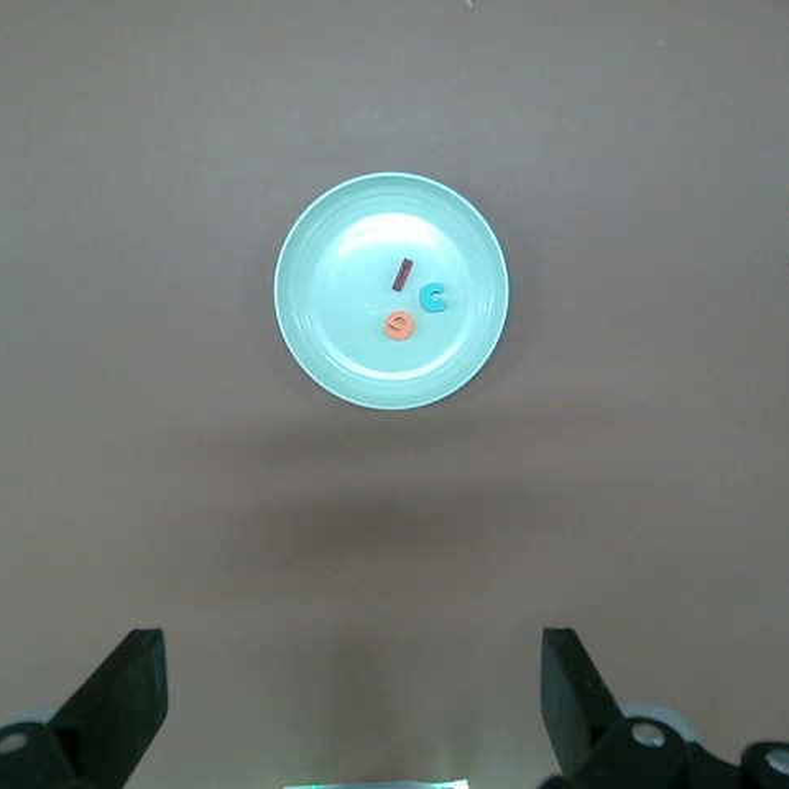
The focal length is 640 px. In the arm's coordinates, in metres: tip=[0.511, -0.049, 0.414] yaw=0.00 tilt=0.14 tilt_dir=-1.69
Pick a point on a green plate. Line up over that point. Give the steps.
Green plate: pixel (378, 221)
Where the gripper would land: (392, 365)
Offset right in the image ≈ -0.009 m
Offset up in the image ≈ 0.124 m
Image right, in the arm's axes = (cos(yaw), sin(yaw)) = (cos(0.00), sin(0.00)) = (1.000, 0.000)
Image up, in the arm's axes = (-sin(yaw), cos(yaw)) = (0.000, 1.000)
Move = offset right · image right + offset up · image up = -0.009 · (1.000, 0.000) + 0.124 · (0.000, 1.000) = (-0.009, 0.124) m
Goal = tip + move = (0.511, -0.049) + (-0.009, 0.124) = (0.502, 0.075) m
Distance to move = √((-0.009)² + 0.124²) = 0.124 m
Lined up to begin with (within 0.02 m)? 0.124 ≥ 0.02, so no
